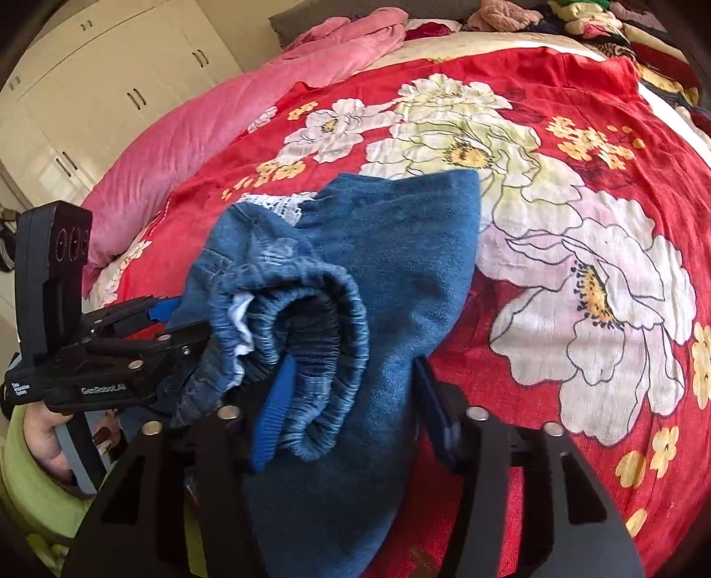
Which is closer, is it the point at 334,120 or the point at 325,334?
the point at 325,334

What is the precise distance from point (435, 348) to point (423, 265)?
0.115 feet

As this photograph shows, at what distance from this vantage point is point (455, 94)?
247 mm

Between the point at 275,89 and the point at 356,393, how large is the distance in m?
0.710

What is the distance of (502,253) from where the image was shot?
11.9cm

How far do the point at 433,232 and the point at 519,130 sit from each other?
17.2cm

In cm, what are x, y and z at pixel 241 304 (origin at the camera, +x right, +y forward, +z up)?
(-4.1, 9.5, -0.4)

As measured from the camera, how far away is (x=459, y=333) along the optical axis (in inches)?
4.41

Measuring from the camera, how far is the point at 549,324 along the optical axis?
95mm

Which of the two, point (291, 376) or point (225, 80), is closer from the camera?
point (291, 376)

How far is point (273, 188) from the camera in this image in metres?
0.258

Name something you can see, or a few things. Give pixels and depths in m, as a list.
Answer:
- adjoining denim (400, 248): 0.122 m
- pink quilt (213, 133): 0.488 m
- rolled waistband (320, 320): 0.106 m

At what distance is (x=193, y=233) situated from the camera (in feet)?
0.990

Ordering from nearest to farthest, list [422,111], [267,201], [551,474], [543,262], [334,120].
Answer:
1. [551,474]
2. [543,262]
3. [267,201]
4. [422,111]
5. [334,120]

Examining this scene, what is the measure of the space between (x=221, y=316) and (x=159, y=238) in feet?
1.262

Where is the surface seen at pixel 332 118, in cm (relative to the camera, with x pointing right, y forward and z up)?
(-2.7, 30.4, 22.8)

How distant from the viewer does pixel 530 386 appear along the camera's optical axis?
0.287 feet

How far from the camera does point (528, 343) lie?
0.096 meters
